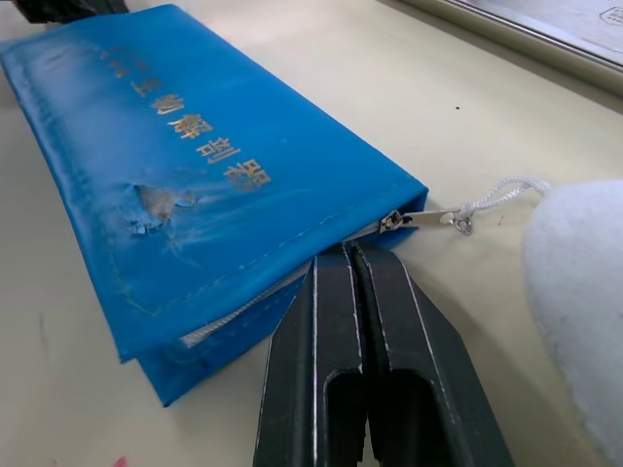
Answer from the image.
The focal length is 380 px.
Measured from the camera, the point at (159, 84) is 0.152 m away.
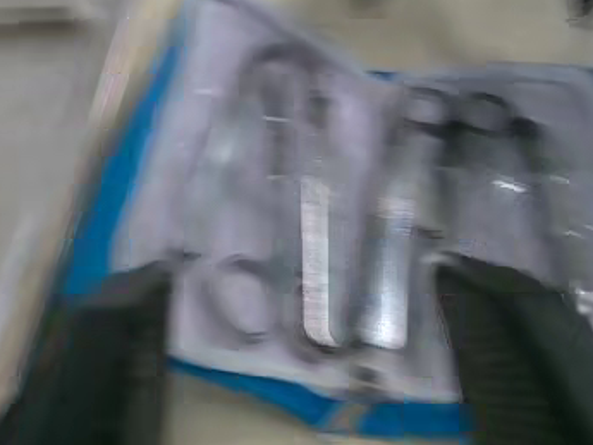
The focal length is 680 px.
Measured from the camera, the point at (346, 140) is 0.257 m away.
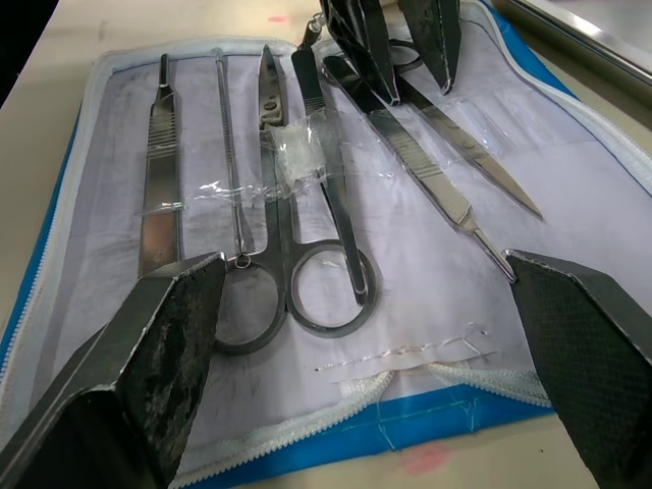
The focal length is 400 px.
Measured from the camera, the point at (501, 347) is 0.090 m away.
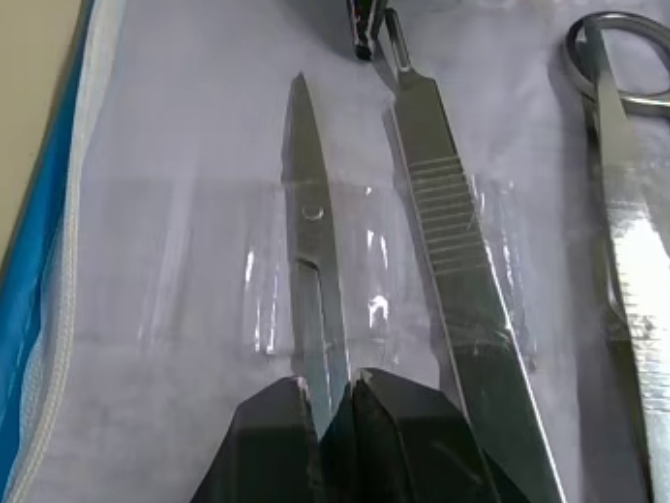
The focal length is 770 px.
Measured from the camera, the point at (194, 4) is 0.156 m away.
